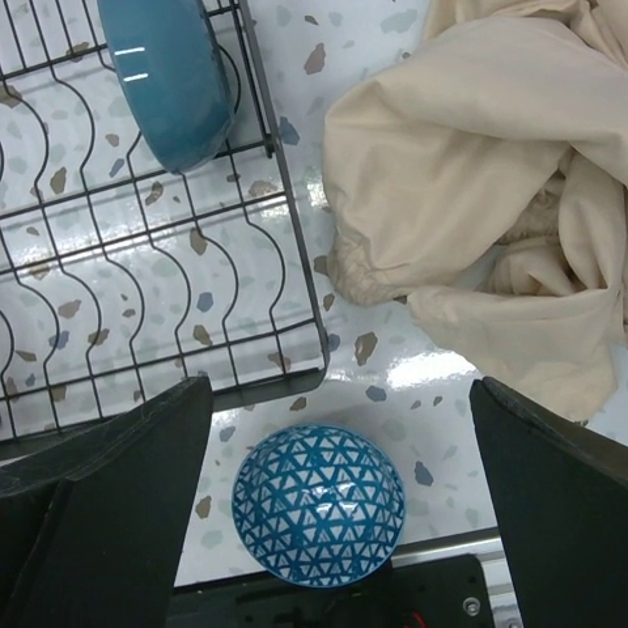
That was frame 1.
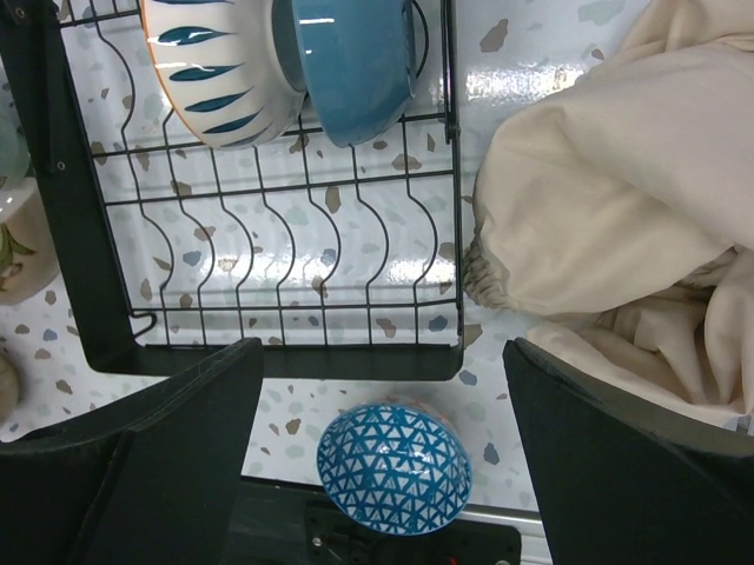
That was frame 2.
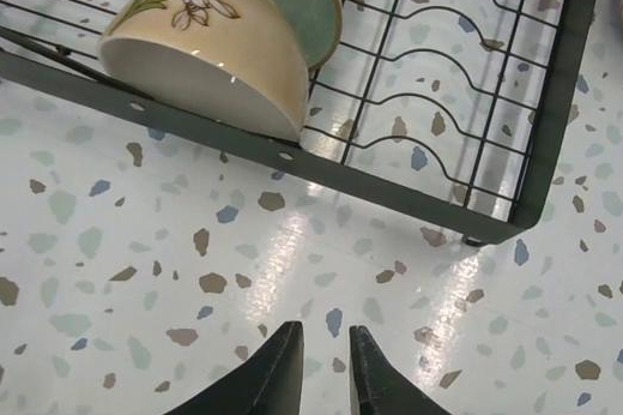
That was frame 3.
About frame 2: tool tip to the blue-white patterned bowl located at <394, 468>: 279 millimeters.
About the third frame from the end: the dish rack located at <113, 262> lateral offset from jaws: Left: 174 millimeters.
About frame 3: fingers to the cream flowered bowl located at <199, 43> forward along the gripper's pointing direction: 131 millimeters.
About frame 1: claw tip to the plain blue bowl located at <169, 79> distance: 201 millimeters.
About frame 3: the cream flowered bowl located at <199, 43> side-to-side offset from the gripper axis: Left: 60 millimeters.
